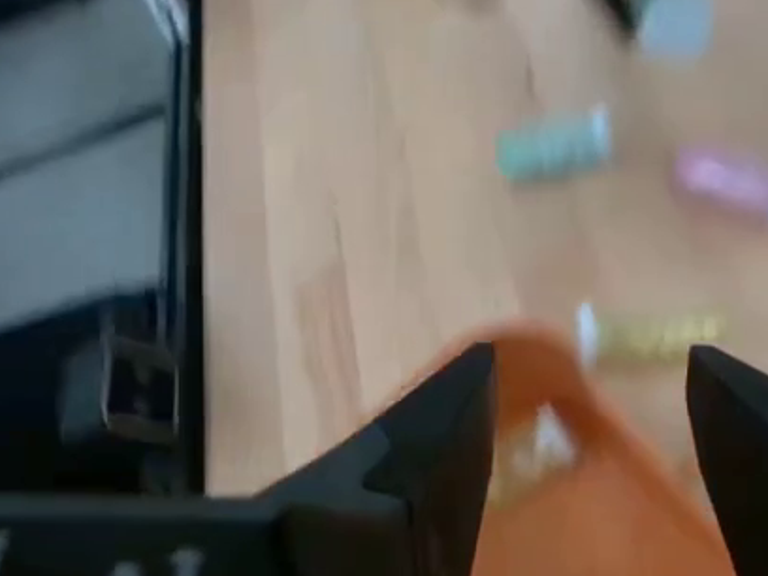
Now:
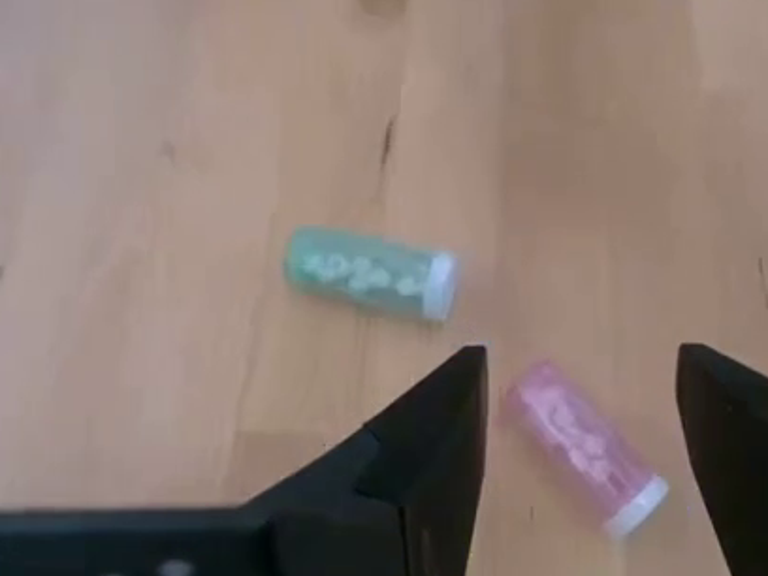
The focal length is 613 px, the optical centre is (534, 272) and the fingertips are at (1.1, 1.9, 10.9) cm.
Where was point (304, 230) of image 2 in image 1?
[501, 134]
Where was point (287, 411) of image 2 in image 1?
[539, 264]
